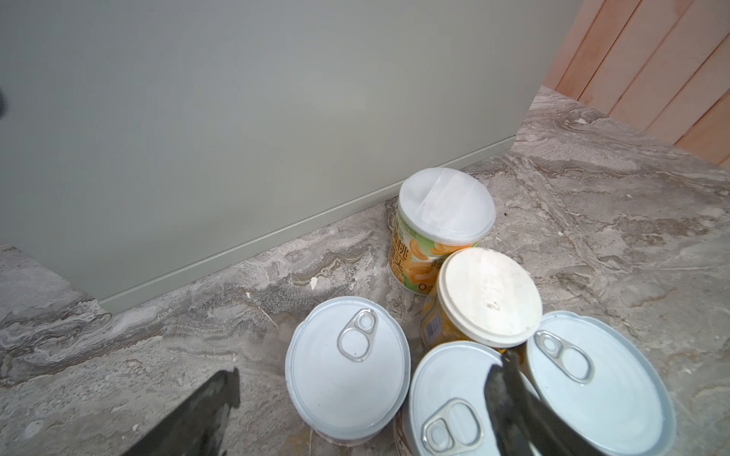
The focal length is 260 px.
**From the tips of the fingers, how far forward along the approach axis is the cream-lidded can @ 447,214?
(A) 7.1 in
(B) 16.6 in
(C) 4.6 in
(D) 10.9 in**
(C)

**What's the approach distance from the fingertips to the beige-topped can @ 483,306?
(A) 2.5 in
(B) 11.4 in
(C) 1.2 in
(D) 5.3 in**
(A)

**Verify: TCP axis passes within 1.6 in of the beige-topped can @ 483,306.
(A) Yes
(B) No**
(B)

**In this picture, the cream-lidded can @ 447,214 is left of the gripper or right?
(A) left
(B) right**
(B)

